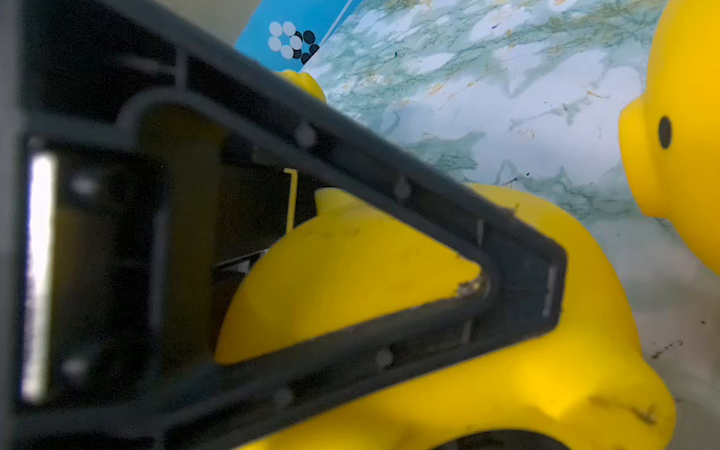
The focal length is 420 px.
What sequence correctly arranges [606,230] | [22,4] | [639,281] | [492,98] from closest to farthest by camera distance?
[22,4]
[639,281]
[606,230]
[492,98]

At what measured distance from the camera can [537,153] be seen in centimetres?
22.0

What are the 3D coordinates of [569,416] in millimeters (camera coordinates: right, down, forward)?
(39, 34, 70)

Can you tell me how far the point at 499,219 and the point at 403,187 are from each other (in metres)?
0.018

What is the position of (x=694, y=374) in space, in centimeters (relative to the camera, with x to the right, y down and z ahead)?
(11.0, 4.7, 11.4)

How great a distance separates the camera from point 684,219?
0.300 ft

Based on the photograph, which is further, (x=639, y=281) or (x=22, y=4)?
(x=639, y=281)

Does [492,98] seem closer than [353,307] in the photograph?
No

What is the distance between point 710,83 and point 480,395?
7.8 centimetres

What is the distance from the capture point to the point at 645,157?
0.330 ft

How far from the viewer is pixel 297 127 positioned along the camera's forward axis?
7.0cm

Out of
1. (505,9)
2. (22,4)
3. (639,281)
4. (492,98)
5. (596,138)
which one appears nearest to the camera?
(22,4)

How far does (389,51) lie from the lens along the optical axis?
0.438 m

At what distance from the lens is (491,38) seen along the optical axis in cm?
32.5

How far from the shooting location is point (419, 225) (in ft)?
0.236

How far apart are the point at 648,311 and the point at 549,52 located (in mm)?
193

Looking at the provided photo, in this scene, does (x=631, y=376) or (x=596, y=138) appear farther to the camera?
(x=596, y=138)

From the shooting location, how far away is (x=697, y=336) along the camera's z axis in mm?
118

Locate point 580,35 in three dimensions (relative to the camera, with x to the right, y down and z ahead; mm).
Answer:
(145, -118, 254)

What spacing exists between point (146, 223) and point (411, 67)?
1.146ft

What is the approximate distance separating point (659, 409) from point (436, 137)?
9.55 inches

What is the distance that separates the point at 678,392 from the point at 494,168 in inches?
5.90

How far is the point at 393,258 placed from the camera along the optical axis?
0.084 m
